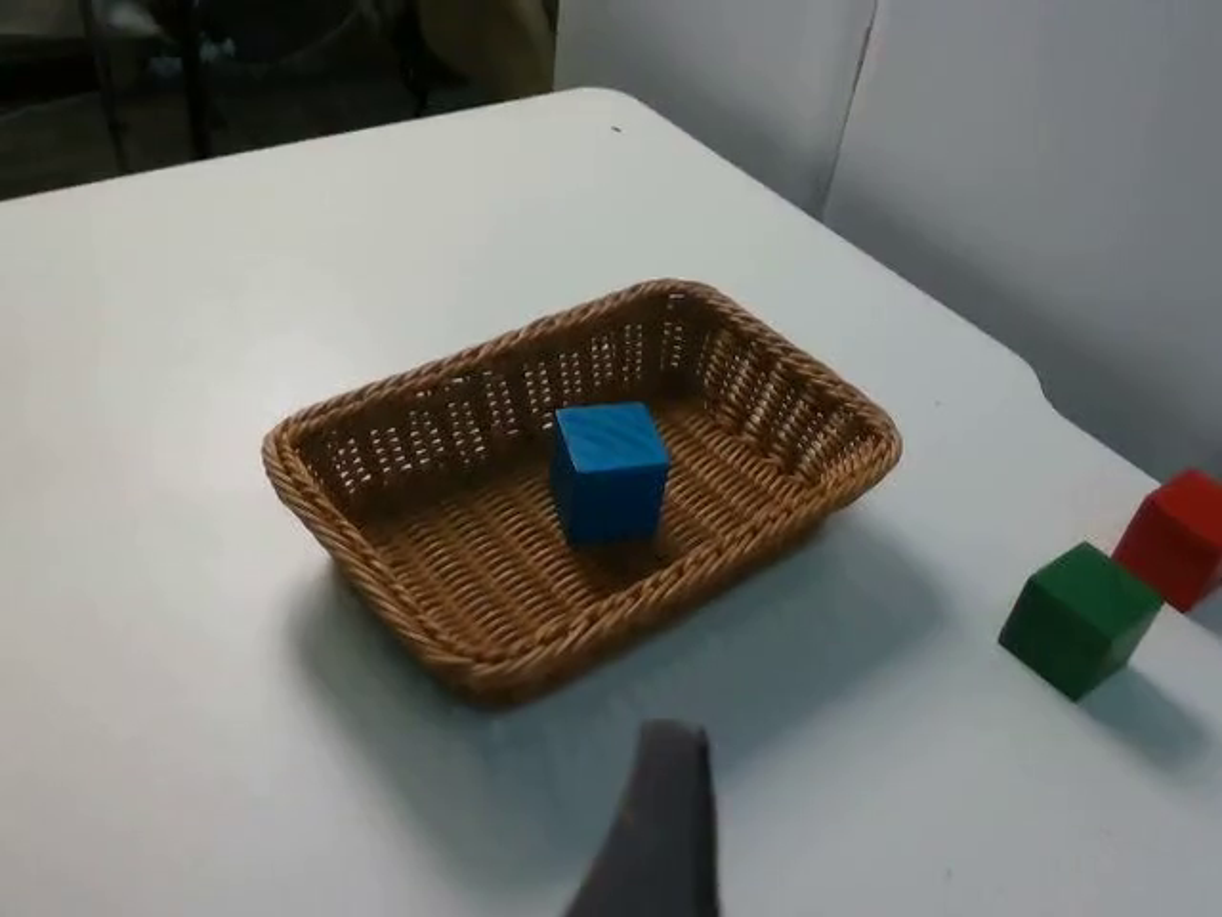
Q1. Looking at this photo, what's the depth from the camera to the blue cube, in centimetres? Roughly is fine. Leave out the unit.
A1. 58

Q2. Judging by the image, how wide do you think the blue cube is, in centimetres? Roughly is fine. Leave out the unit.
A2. 6

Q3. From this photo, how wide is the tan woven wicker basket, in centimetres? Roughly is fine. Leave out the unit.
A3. 18

